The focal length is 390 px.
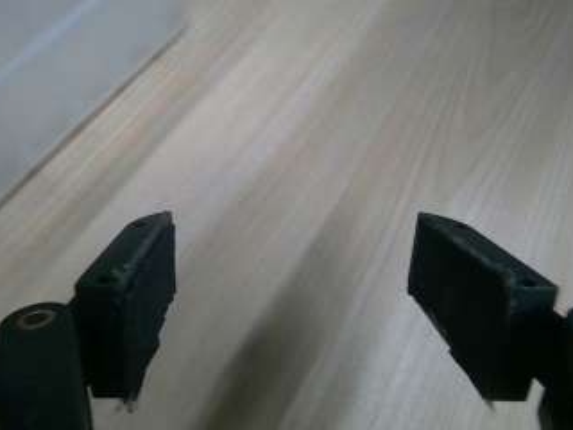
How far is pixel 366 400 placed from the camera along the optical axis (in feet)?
0.439

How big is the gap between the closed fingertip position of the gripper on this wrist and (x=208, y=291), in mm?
44

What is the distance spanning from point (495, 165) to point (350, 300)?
0.314 ft

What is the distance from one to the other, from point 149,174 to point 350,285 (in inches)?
3.55

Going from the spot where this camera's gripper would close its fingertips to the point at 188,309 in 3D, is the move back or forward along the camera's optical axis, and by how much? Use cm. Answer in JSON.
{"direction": "forward", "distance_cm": 2.2}

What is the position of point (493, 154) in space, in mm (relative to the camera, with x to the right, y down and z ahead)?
(94, -28, 184)

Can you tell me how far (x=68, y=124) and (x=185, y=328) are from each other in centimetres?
9.0

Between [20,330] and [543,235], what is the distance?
18.8 cm

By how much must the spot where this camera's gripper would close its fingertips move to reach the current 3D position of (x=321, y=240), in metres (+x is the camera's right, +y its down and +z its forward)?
(0.012, 0.003, 0.040)

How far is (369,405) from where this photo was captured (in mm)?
133

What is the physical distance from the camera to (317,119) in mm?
177

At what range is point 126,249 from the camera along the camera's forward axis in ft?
0.244

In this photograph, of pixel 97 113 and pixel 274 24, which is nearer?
pixel 97 113

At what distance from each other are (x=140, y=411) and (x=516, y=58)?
9.47 inches

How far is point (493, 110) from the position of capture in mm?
195

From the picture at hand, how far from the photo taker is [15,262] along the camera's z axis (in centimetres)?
13.2

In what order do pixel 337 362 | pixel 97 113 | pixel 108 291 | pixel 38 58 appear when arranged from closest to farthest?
pixel 108 291, pixel 38 58, pixel 337 362, pixel 97 113

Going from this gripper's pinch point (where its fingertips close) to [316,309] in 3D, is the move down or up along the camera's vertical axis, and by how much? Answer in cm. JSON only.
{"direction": "down", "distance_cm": 2.7}

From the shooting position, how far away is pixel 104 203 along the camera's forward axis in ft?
0.478

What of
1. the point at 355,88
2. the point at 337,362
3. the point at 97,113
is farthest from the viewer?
the point at 355,88

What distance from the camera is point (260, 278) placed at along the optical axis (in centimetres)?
14.4

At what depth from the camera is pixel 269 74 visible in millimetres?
183

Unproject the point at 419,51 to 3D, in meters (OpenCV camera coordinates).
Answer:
(0.068, -0.084, 0.204)

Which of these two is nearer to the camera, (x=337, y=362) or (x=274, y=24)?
(x=337, y=362)

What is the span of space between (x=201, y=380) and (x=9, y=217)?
9.3 centimetres

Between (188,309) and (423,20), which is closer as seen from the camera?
(188,309)

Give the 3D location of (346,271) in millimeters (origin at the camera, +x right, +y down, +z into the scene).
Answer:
(23, 22, 151)
